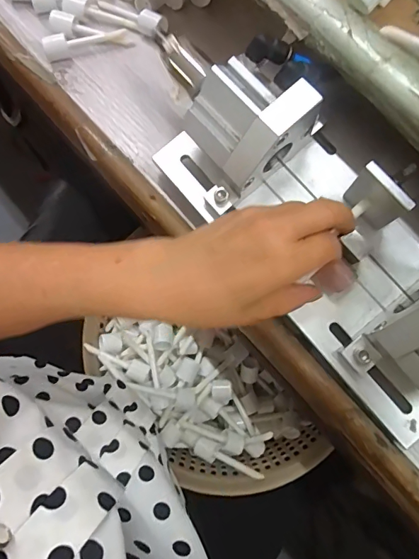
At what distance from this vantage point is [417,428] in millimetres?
286

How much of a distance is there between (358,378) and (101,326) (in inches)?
11.77

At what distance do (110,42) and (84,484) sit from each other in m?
0.358

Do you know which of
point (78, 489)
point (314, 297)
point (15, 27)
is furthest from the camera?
point (15, 27)

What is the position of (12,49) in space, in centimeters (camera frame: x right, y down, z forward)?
(-17.6, -20.6, 35.2)

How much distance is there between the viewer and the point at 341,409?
29.9 centimetres

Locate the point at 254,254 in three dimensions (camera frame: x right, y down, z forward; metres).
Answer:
(0.024, -0.014, 0.218)

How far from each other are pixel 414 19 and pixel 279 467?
0.419 m

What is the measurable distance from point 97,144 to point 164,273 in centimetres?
17.4

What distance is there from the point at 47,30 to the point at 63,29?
0.056 feet

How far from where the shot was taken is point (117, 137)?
348 millimetres

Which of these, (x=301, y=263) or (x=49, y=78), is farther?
(x=49, y=78)

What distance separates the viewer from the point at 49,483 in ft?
0.672

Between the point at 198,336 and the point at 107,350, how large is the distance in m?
0.101

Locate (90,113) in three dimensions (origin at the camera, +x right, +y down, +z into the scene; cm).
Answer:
(-10.4, -14.6, 35.0)

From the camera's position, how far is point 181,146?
12.49 inches

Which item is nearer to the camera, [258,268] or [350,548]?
[258,268]

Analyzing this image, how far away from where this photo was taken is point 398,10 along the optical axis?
259 mm

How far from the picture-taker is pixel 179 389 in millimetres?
450

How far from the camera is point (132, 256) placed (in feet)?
0.771

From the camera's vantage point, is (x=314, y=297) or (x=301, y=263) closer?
(x=301, y=263)

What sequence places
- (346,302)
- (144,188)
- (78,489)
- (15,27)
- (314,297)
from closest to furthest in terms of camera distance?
(78,489), (314,297), (346,302), (144,188), (15,27)

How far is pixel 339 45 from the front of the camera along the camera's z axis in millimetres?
246
